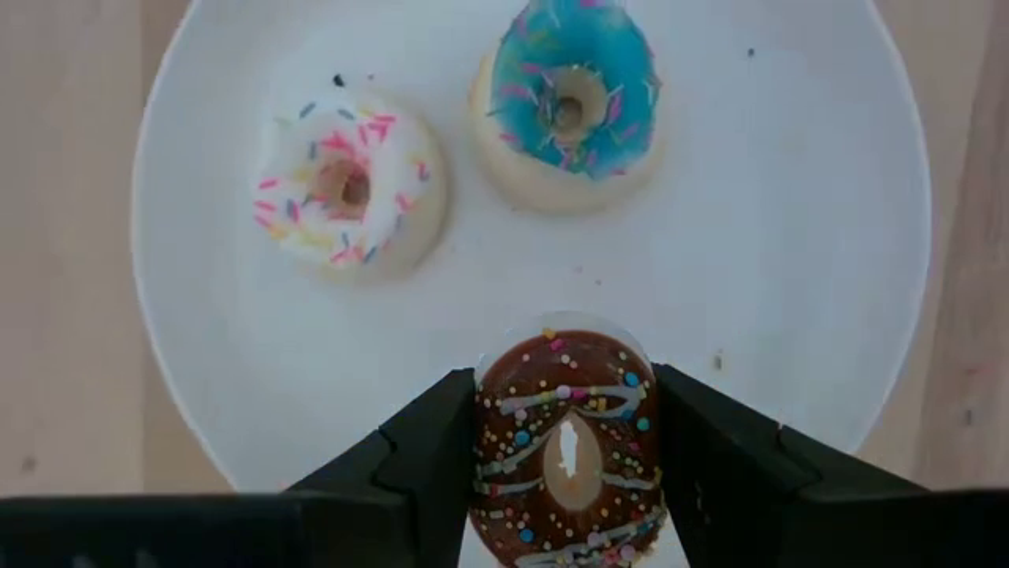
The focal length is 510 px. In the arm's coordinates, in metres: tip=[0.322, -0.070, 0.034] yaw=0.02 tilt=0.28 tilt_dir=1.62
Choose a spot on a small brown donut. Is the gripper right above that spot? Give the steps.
Small brown donut: at (569, 384)
Where the gripper would land: (555, 378)
Error right in the picture ~ 0.000 m
Error up in the picture ~ 0.005 m
Picture right, in the arm's axes = (cos(yaw), sin(yaw)) = (cos(0.02), sin(0.02)) = (1.000, 0.020)
Picture up, in the arm's axes = (-sin(yaw), cos(yaw)) = (-0.020, 1.000)
Move = error right * picture right + error up * picture up = 0.000 * (1.000, 0.020) + 0.005 * (-0.020, 1.000) = (0.000, 0.005) m
Goal = tip + move = (0.322, -0.070) + (0.000, 0.005) = (0.322, -0.065) m
Distance to move = sqrt(0.000**2 + 0.005**2) = 0.005 m
Lined up (within 0.02 m)? 0.005 < 0.02, so yes
